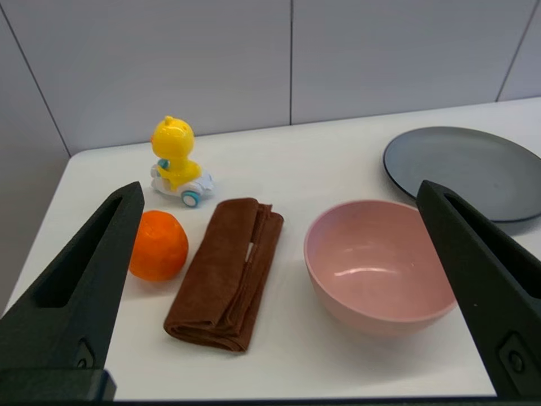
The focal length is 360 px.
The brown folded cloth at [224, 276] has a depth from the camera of 37.6 cm.
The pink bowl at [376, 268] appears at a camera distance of 40.2 cm.
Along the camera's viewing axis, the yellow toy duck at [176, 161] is 47.8 cm out.
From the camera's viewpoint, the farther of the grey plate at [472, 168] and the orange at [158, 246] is the grey plate.
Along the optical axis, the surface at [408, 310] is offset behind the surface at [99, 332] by 27.9 cm.
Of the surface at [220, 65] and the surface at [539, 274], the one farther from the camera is the surface at [220, 65].
